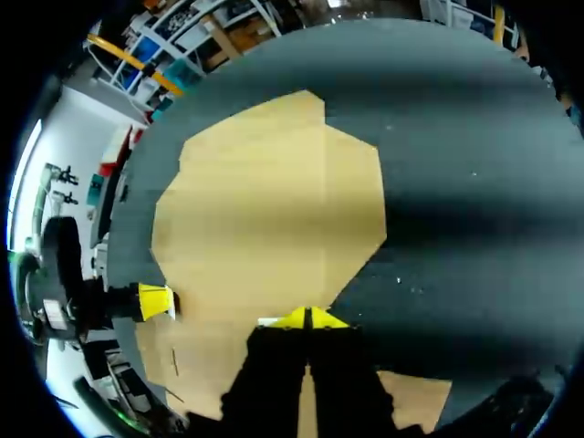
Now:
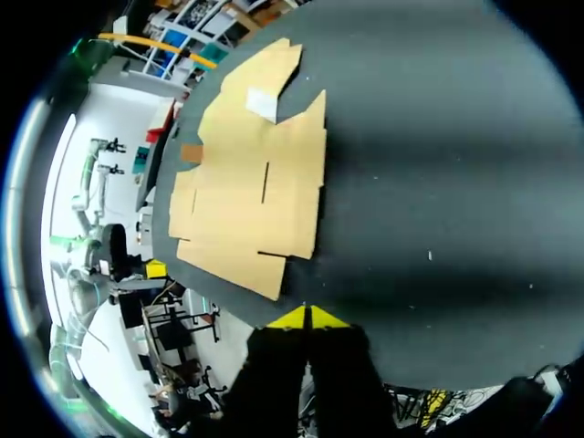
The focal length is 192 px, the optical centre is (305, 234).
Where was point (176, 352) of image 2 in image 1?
[145, 398]
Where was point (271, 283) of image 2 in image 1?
out of view
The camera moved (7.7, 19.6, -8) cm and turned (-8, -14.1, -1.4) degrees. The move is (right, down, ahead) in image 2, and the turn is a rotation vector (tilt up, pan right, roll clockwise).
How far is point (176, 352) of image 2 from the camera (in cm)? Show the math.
In image 1: (145, 398)
Lens distortion: too large to triangulate
Depth ≈ 234.4 cm
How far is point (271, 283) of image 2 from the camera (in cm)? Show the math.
In image 1: out of view, so can't triangulate
Depth ≈ 17.1 cm
